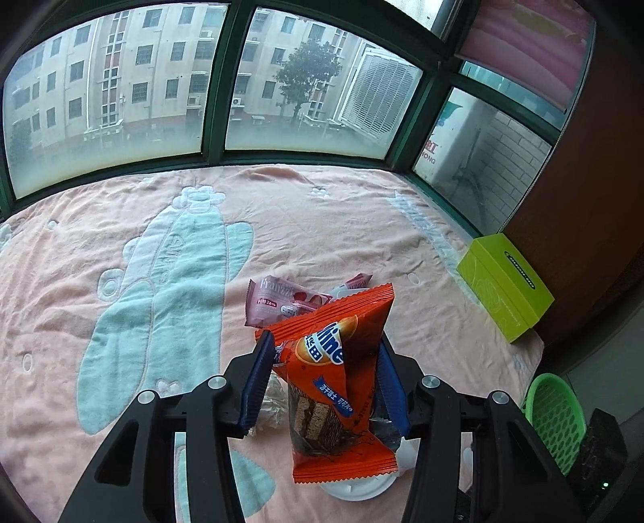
**Question:** For this image, is the camera closer to the spot at pixel (150, 350) or not, when compared with the spot at pixel (161, 180)? (Y/N)
**Answer:** Y

**Question:** For this image, is the camera closer to the spot at pixel (453, 335) or not, when compared with the spot at pixel (163, 374)? (Y/N)
**Answer:** N

**Question:** For this image, is the camera closer to the spot at pixel (290, 461) or not, when compared with the spot at pixel (191, 397)? (Y/N)
**Answer:** N

